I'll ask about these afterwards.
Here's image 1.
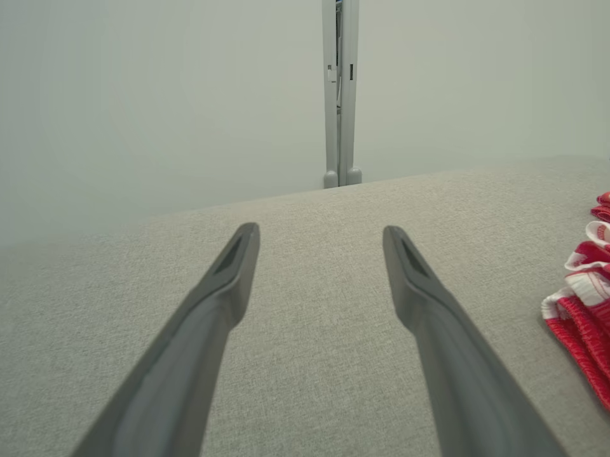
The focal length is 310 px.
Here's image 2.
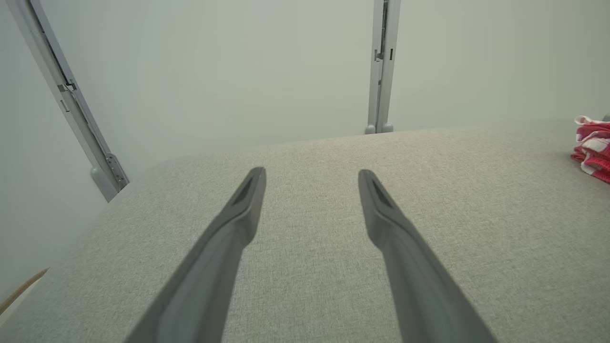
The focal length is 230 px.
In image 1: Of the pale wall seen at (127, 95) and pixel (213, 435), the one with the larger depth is the pale wall seen at (127, 95).
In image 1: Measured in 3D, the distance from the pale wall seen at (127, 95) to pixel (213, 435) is 68.8 cm.
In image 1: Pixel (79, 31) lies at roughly 56.6 cm from the camera.
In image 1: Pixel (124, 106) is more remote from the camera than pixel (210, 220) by 25.3 cm.
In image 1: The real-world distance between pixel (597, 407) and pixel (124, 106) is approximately 82.5 cm.
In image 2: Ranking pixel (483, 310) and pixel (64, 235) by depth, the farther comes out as pixel (64, 235).
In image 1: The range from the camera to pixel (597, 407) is 18.3 cm.
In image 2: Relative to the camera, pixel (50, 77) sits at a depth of 62.0 cm.
